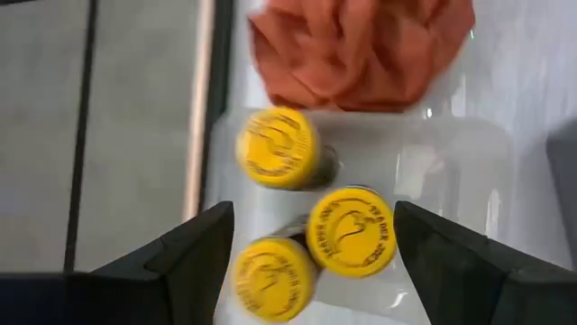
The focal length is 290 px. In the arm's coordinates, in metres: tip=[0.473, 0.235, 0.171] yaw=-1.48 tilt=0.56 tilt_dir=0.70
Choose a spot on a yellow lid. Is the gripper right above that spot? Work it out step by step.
Yellow lid: at (352, 239)
Spot straight below the gripper: (340, 210)
Gap right in the picture: about 0.006 m
Gap up in the picture: about -0.016 m
Picture right, in the arm's axes = (cos(yaw), sin(yaw)) = (cos(-1.48), sin(-1.48)) = (0.091, -0.996)
Picture up, in the arm's axes = (-sin(yaw), cos(yaw)) = (0.996, 0.091)
Move = gap right * picture right + gap up * picture up = 0.006 * (0.091, -0.996) + (-0.016) * (0.996, 0.091) = (-0.015, -0.007) m
New position = tip + move = (0.473, 0.235) + (-0.015, -0.007) = (0.458, 0.228) m
Distance to move = sqrt((-0.015)^2 + (-0.007)^2) = 0.017 m
Lined up (within 0.02 m)? 0.017 < 0.02, so yes
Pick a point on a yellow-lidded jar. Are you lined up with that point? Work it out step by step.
Yellow-lidded jar: at (285, 158)
Spot straight below the gripper: (340, 210)
Gap right in the picture: about -0.030 m
Gap up in the picture: about 0.028 m
Picture right, in the arm's axes = (cos(yaw), sin(yaw)) = (cos(-1.48), sin(-1.48)) = (0.091, -0.996)
Picture up, in the arm's axes = (-sin(yaw), cos(yaw)) = (0.996, 0.091)
Move = gap right * picture right + gap up * picture up = -0.030 * (0.091, -0.996) + 0.028 * (0.996, 0.091) = (0.025, 0.032) m
New position = tip + move = (0.473, 0.235) + (0.025, 0.032) = (0.498, 0.267) m
Distance to move = sqrt(0.025^2 + 0.032^2) = 0.041 m
Lined up (within 0.02 m)? 0.041 >= 0.02, so no
